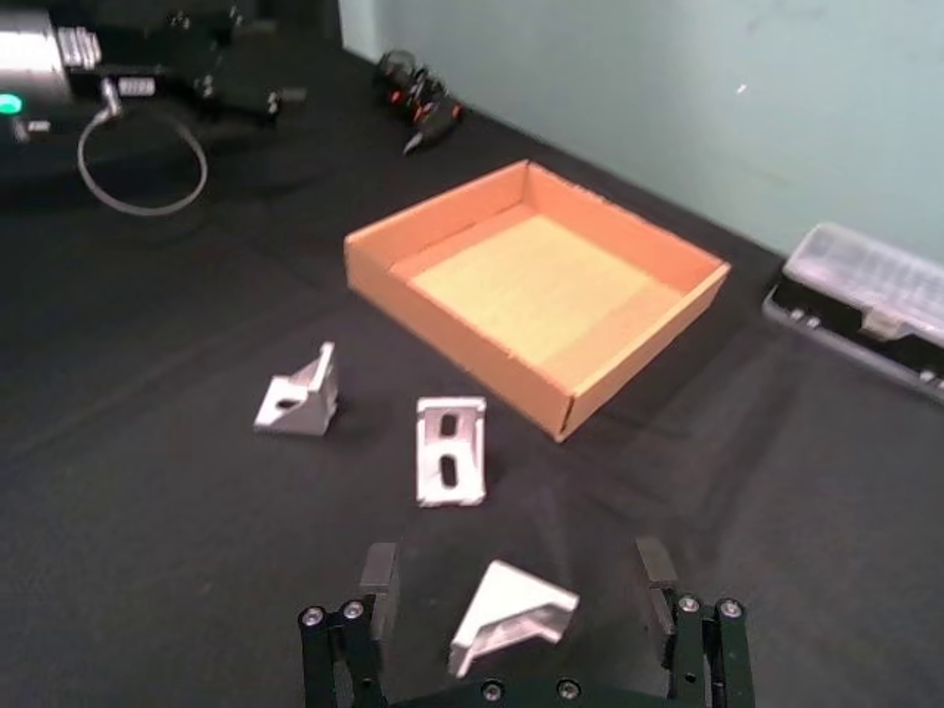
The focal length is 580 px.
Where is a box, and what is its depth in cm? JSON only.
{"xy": [444, 316], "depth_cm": 36.6}
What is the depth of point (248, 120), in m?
0.42
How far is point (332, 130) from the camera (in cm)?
60.9
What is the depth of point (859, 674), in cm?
26.8
